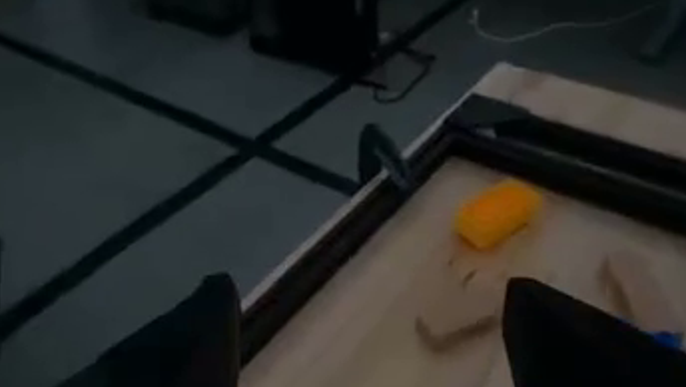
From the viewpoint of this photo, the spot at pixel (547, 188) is 0.55 metres away.
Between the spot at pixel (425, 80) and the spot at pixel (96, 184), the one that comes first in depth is the spot at pixel (96, 184).
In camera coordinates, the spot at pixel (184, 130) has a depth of 2.19 metres.
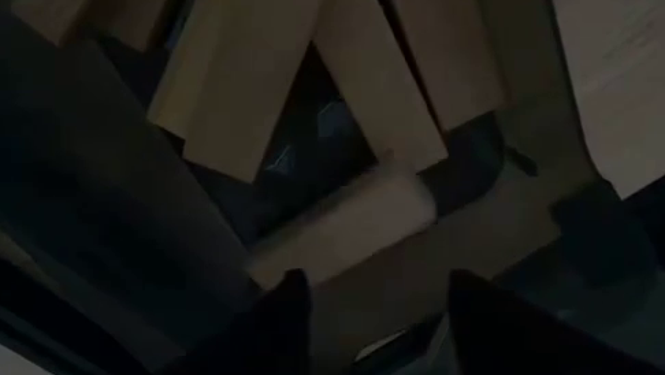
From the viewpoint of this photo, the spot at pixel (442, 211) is 0.20 metres away.
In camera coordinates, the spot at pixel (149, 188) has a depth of 0.19 metres.
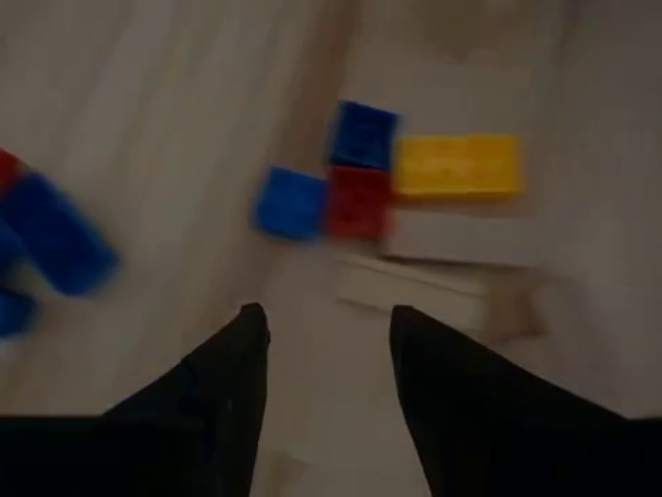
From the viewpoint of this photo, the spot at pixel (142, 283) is 0.24 metres away.
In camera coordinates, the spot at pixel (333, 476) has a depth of 0.23 metres.
